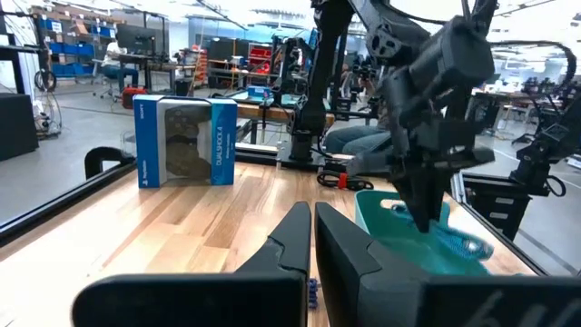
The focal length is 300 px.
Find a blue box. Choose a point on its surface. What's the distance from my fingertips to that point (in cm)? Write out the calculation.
Where the fingertips would meet: at (319, 217), depth ≈ 11.0 cm
Blue box: at (184, 125), depth ≈ 55.0 cm
Ahead = object depth - fingertip depth = 55.0 - 11.0 = 44.0 cm
Right of the fingertips ≈ -21.2 cm
Down from the fingertips ≈ -9.4 cm
Straight-line distance = √(ahead² + right² + down²) = √(44.0² + (-21.2)² + (-9.4)²) = 49.7 cm
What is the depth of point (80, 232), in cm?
40.2
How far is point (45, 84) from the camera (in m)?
3.368
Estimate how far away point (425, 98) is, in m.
0.334
